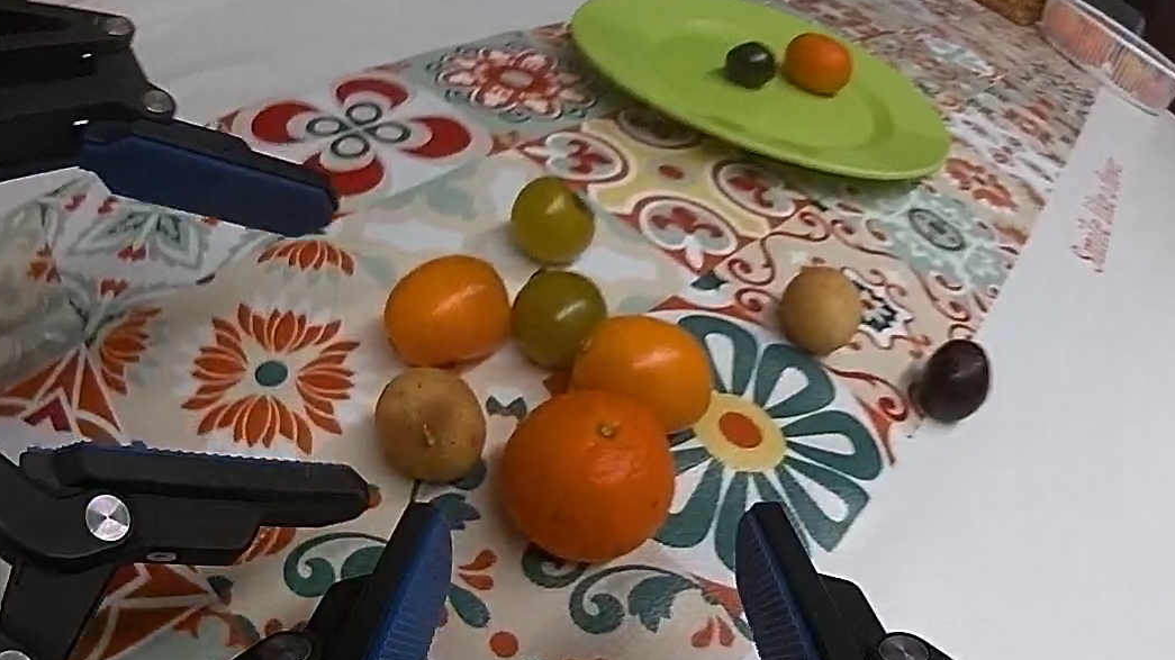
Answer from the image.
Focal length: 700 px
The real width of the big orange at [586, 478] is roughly 3.9 cm.
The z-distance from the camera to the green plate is 38.0 cm.
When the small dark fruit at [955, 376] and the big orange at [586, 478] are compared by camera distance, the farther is the small dark fruit.
